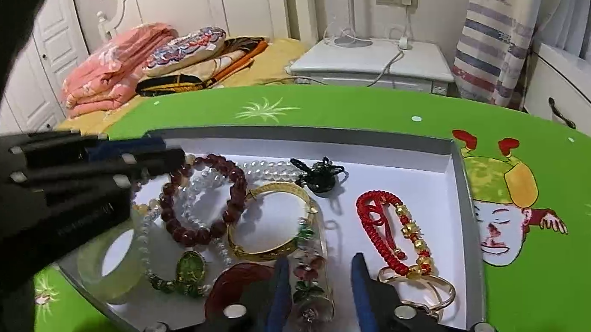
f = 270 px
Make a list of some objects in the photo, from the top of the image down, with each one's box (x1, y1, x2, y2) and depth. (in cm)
patterned pillow: [143, 27, 226, 77]; 78.8 cm
white nightstand: [290, 39, 454, 95]; 72.1 cm
dark red bangle: [159, 154, 247, 247]; 15.8 cm
black hair clip: [290, 157, 345, 195]; 17.9 cm
white pearl necklace: [136, 160, 301, 293]; 19.9 cm
gold bangle: [228, 182, 317, 262]; 14.8 cm
red braided bracelet: [356, 190, 433, 279]; 16.7 cm
dark red bangle: [204, 262, 274, 318]; 12.6 cm
gold bangle: [377, 267, 456, 319]; 12.3 cm

